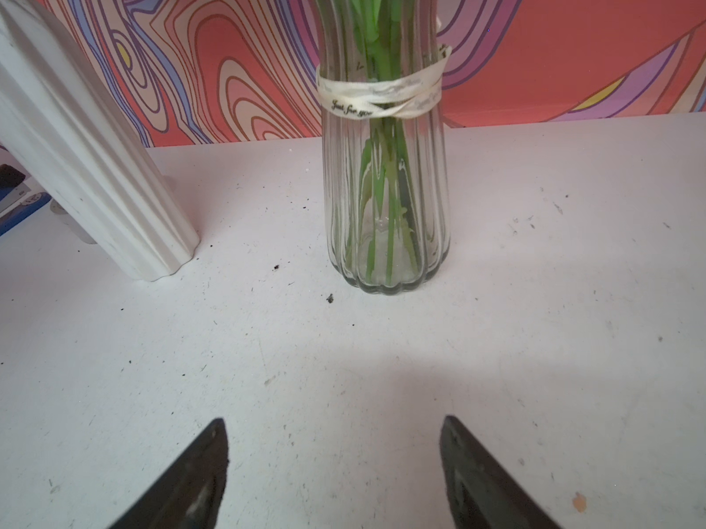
What is the depth value of the spot at column 666, row 366, in centimetres? No need to be exact. Leave out the unit.
19
What is the depth value of the spot at column 601, row 219, in centimetres? No need to be exact. Leave out the unit.
28
What is the depth value of the spot at column 529, row 18, in centimetres? No need to be exact. Leave out the unit.
36
What is the depth value of the spot at column 429, row 65, in centimetres? No need to be exact. Leave out the unit.
15
What is the depth value of the spot at column 563, row 302, in centimetres? No need to be exact. Leave out the unit.
23
